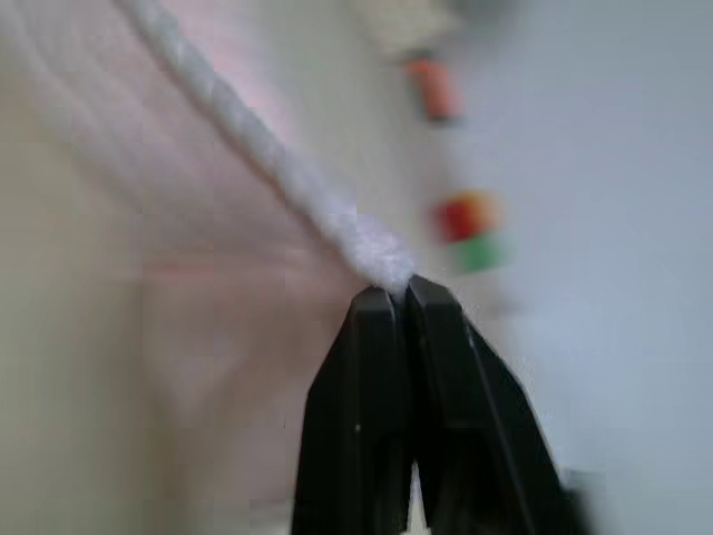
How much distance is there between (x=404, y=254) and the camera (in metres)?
0.093

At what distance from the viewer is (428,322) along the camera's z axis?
0.071 m

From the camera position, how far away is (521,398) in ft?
0.207

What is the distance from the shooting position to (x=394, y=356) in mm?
68

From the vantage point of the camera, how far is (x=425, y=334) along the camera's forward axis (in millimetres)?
70

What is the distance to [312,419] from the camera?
0.206 feet

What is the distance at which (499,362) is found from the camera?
67mm
